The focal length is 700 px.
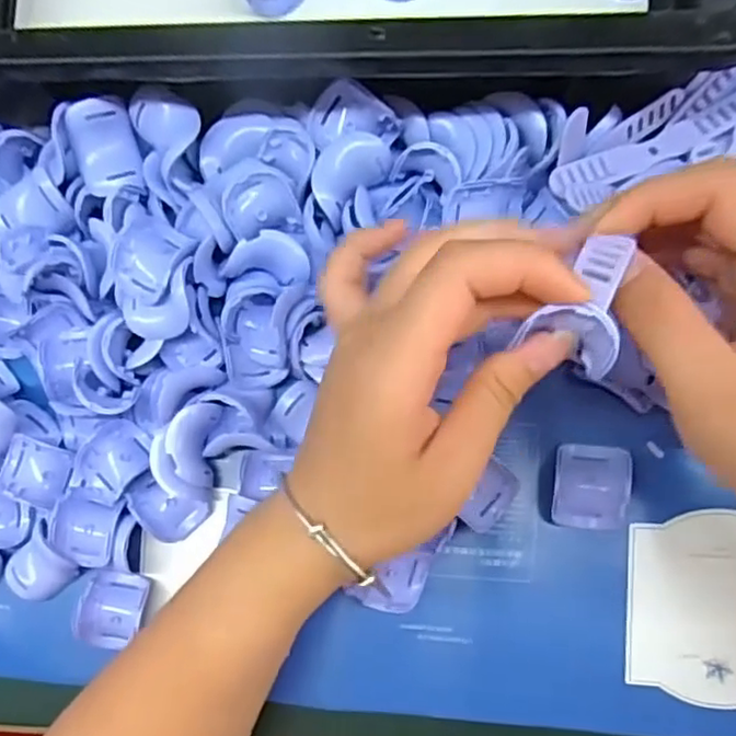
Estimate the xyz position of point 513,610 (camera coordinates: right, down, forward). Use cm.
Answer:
(6.7, 11.2, 31.3)

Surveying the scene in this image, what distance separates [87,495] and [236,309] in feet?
0.38

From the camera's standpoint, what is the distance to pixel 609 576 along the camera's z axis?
1.010ft

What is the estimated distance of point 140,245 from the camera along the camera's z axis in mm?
317

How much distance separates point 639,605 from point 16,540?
0.30 meters

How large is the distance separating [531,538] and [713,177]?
16.1 cm

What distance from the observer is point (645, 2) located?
13.90 inches

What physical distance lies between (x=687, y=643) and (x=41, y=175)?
358 millimetres

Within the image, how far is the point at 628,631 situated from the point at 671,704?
3.6 cm

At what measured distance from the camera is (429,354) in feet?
0.68

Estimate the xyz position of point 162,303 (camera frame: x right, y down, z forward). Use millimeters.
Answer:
(-91, -27, 310)

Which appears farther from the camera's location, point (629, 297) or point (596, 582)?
point (596, 582)

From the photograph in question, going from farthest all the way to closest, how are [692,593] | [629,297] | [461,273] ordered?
1. [692,593]
2. [629,297]
3. [461,273]

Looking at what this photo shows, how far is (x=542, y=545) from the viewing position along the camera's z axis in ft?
1.03

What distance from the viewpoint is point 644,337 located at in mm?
225

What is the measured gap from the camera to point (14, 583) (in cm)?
31.5

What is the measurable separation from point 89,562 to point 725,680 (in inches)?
11.47

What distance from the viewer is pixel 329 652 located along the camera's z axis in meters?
0.32

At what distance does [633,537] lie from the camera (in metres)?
0.31

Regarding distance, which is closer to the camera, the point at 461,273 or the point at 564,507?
the point at 461,273

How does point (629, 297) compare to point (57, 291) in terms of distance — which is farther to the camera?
point (57, 291)

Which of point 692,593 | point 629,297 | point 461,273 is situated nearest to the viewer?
point 461,273

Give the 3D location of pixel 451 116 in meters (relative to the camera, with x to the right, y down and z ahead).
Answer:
(0.035, -0.106, 0.328)
